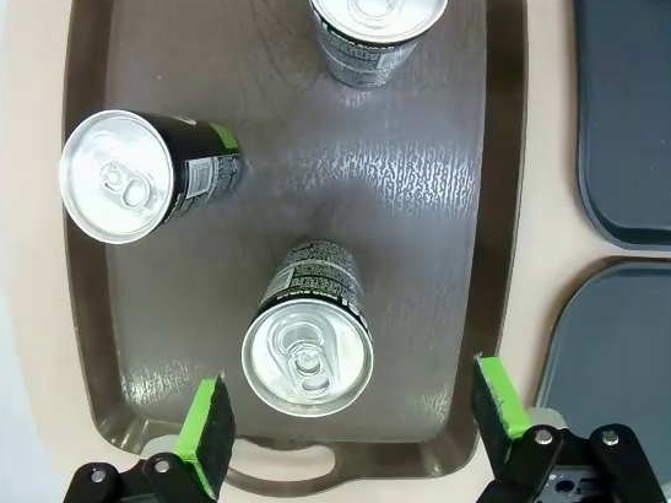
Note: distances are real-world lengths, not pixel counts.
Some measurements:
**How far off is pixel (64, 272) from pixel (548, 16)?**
38.9 cm

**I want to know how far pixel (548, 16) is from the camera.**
Pixel (548, 16) sits about 24.6 cm away.

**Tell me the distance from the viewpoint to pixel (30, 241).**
That's 28.1 cm.

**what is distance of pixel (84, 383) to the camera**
It's roughly 28.0 cm from the lens.

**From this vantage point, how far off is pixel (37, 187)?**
Looks like 27.2 cm.

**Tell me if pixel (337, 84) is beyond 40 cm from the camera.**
no

